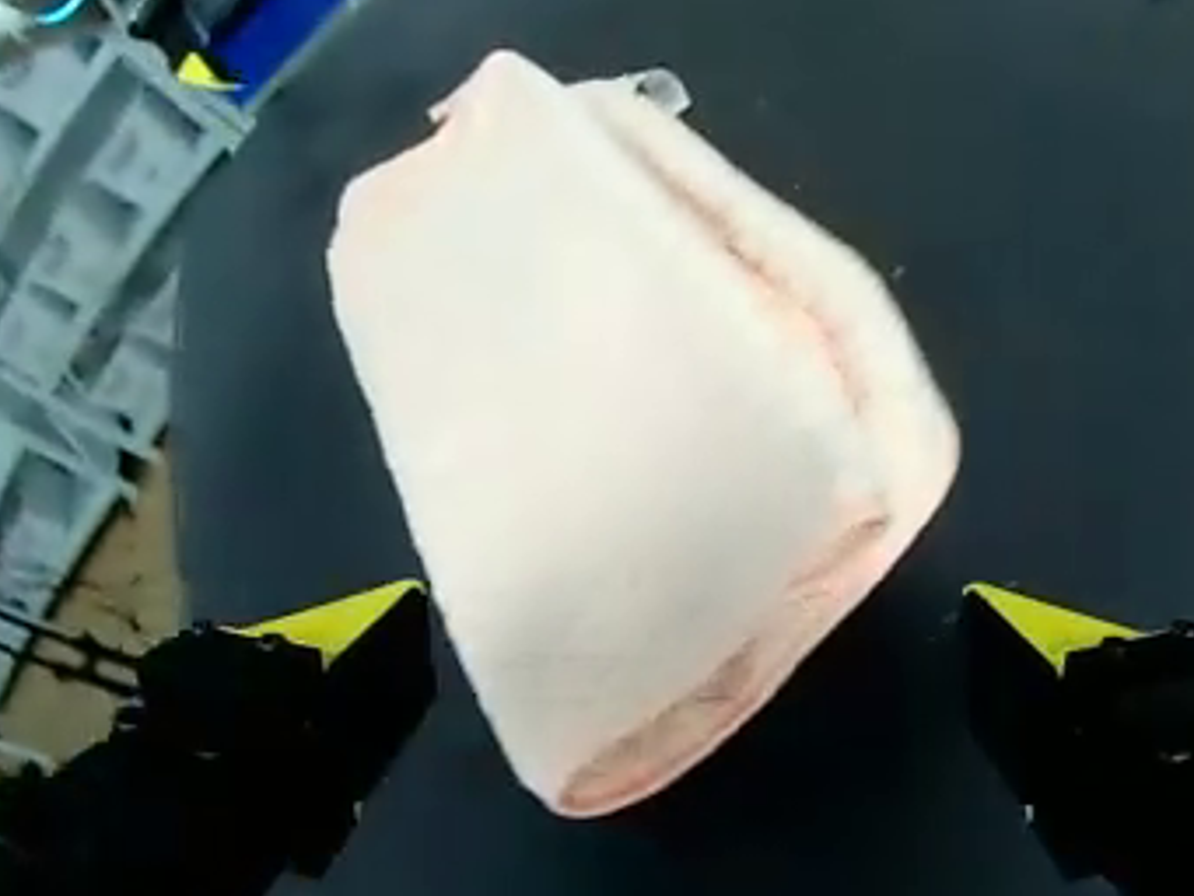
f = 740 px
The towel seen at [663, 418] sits 23.9cm from the camera.
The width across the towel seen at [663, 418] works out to 19.4cm.
